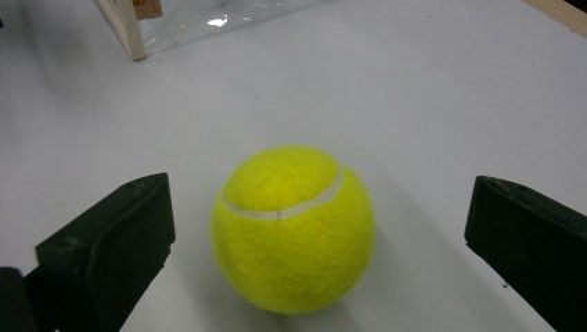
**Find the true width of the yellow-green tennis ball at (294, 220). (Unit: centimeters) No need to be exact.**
approximately 6 centimeters

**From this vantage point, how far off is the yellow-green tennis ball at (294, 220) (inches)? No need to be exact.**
approximately 4 inches

